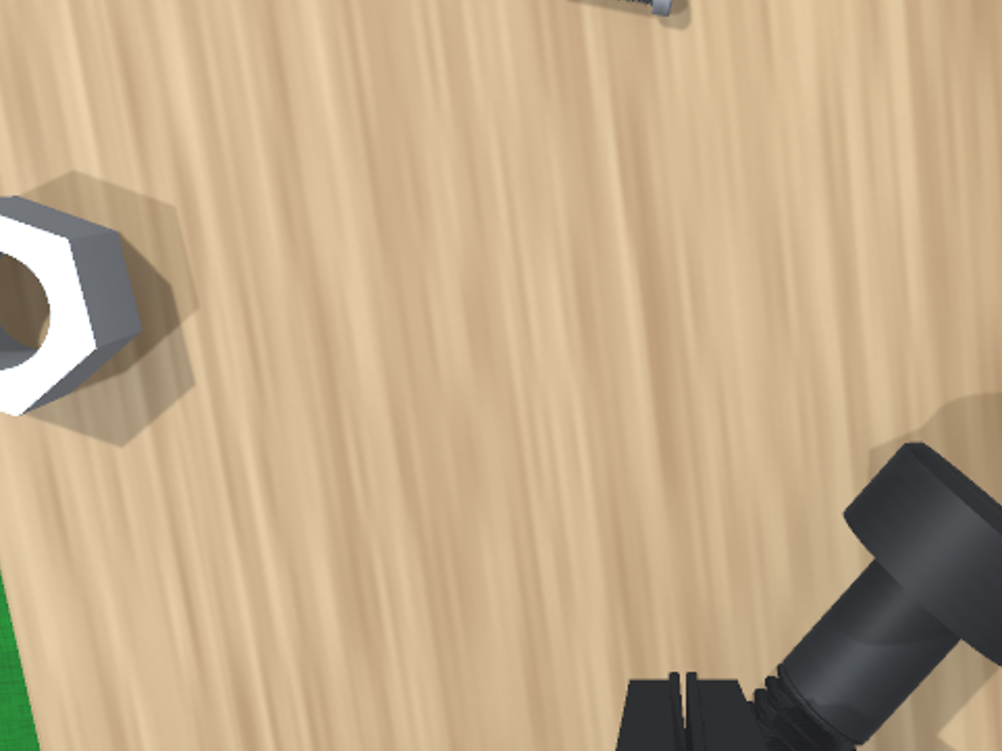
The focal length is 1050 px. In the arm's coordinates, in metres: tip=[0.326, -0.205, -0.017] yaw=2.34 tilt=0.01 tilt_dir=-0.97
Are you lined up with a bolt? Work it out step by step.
Bolt: at (892, 631)
Spot straight below the gripper: (670, 565)
Error right in the image ≈ 0.030 m
Error up in the image ≈ 0.000 m
Image right, in the arm's axes = (cos(yaw), sin(yaw)) = (cos(2.34), sin(2.34)) = (-0.696, 0.718)
Image up, in the arm's axes = (-sin(yaw), cos(yaw)) = (-0.718, -0.696)
Move = error right * image right + error up * image up = 0.030 * (-0.696, 0.718) + 0.000 * (-0.718, -0.696) = (-0.021, 0.022) m
Target = tip + move = (0.326, -0.205) + (-0.021, 0.022) = (0.305, -0.183) m
Distance to move = sqrt((-0.021)^2 + 0.022^2) = 0.030 m
Lined up (within 0.02 m)? 0.030 >= 0.02, so no
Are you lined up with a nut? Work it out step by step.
Nut: at (75, 296)
Spot straight below the gripper: (670, 565)
Error right in the image ≈ -0.081 m
Error up in the image ≈ 0.043 m
Image right, in the arm's axes = (cos(yaw), sin(yaw)) = (cos(2.34), sin(2.34)) = (-0.696, 0.718)
Image up, in the arm's axes = (-sin(yaw), cos(yaw)) = (-0.718, -0.696)
Move = error right * image right + error up * image up = -0.081 * (-0.696, 0.718) + 0.043 * (-0.718, -0.696) = (0.026, -0.088) m
Target = tip + move = (0.326, -0.205) + (0.026, -0.088) = (0.352, -0.293) m
Distance to move = sqrt(0.026^2 + (-0.088)^2) = 0.092 m
Lined up (within 0.02 m)? 0.092 >= 0.02, so no
